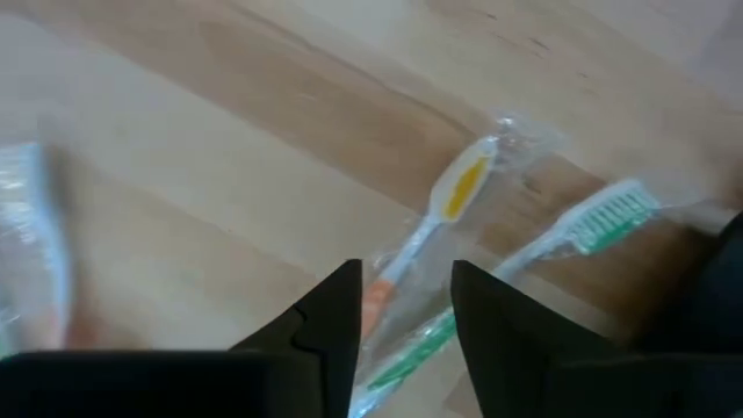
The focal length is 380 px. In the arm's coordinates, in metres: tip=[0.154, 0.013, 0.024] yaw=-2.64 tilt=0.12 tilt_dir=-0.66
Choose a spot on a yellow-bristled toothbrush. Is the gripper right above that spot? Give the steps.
Yellow-bristled toothbrush: at (455, 191)
Going straight down, the gripper lands at: (403, 233)
Offset right in the picture ≈ 0.020 m
Offset up in the picture ≈ 0.018 m
Picture right, in the arm's axes = (cos(yaw), sin(yaw)) = (cos(-2.64), sin(-2.64)) = (-0.877, -0.481)
Picture up, in the arm's axes = (-sin(yaw), cos(yaw)) = (0.481, -0.877)
Move = offset right * picture right + offset up * picture up = 0.020 * (-0.877, -0.481) + 0.018 * (0.481, -0.877) = (-0.009, -0.025) m
New position = tip + move = (0.154, 0.013) + (-0.009, -0.025) = (0.145, -0.012) m
Length of the move = sqrt((-0.009)^2 + (-0.025)^2) = 0.027 m
Lined up (within 0.02 m)? 0.027 >= 0.02, so no
